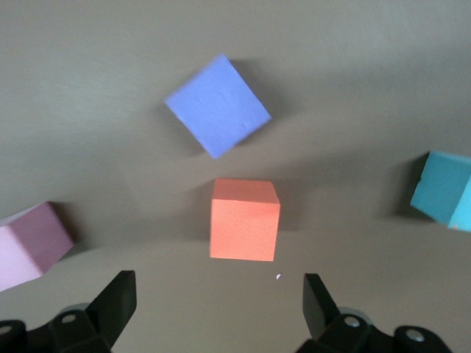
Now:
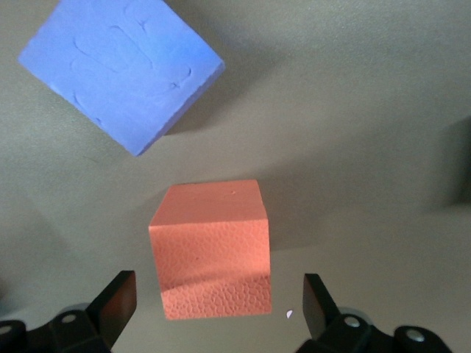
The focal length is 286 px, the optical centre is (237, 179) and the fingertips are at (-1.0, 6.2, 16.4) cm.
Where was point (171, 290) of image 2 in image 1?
[217, 239]
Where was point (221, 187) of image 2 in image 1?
[250, 183]
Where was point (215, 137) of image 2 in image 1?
[250, 151]
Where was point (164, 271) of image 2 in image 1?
[215, 226]
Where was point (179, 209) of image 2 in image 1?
[226, 193]
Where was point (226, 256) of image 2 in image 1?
[252, 222]
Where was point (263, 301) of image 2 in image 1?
[269, 252]
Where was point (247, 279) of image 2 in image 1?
[262, 237]
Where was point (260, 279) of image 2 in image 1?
[270, 238]
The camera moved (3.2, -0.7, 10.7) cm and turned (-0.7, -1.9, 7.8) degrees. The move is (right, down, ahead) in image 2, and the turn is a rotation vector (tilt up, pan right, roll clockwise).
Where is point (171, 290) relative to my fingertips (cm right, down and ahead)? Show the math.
Match in image 1: (217, 239)
Lens distortion: small
With the camera's turn undone = (217, 239) rotated by (0.7, 1.9, -7.8) degrees = (235, 237)
Disparity in x = 235 - 171 = 64 px
Pixels from centre = 235 - 237 = -2 px
Depth = (focal length × move right - pixels from centre × move ahead) / disparity = (286 × 3.2 - (-2) × 10.7) / 64 = (915.2 - (-21.4)) / 64 = 936.6 / 64 = 14.6 cm
Right of the camera = (x - centre x) × depth / focal length = (171 - 237) × 14.6 / 286 = -3.4 cm
Down from the camera = (y - centre y) × depth / focal length = (290 - 179) × 14.6 / 286 = 5.7 cm
From the fingertips = (right, down, depth) - fingertips = (-3.4, 5.7, 14.6) - (-1.0, 6.2, 16.4) = (-2.4, -0.5, -1.8) cm
If I closed now, would that point be between the fingertips? maybe
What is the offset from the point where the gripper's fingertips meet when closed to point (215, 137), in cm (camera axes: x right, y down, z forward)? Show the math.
Match in image 1: (250, 151)
Lens distortion: small
With the camera's turn undone = (250, 151) rotated by (0.7, 1.9, -7.8) degrees = (255, 145)
Disparity in x = 255 - 215 = 40 px
Pixels from centre = 255 - 237 = 18 px
Depth = (focal length × move right - pixels from centre × move ahead) / disparity = (286 × 3.2 - 18 × 10.7) / 40 = (915.2 - 192.6) / 40 = 722.6 / 40 = 18.1 cm
Right of the camera = (x - centre x) × depth / focal length = (215 - 237) × 18.1 / 286 = -1.4 cm
Down from the camera = (y - centre y) × depth / focal length = (137 - 179) × 18.1 / 286 = -2.7 cm
From the fingertips = (right, down, depth) - fingertips = (-1.4, -2.7, 18.1) - (-1.0, 6.2, 16.4) = (-0.4, -8.9, 1.7) cm
If I closed now, would that point be between the fingertips? no
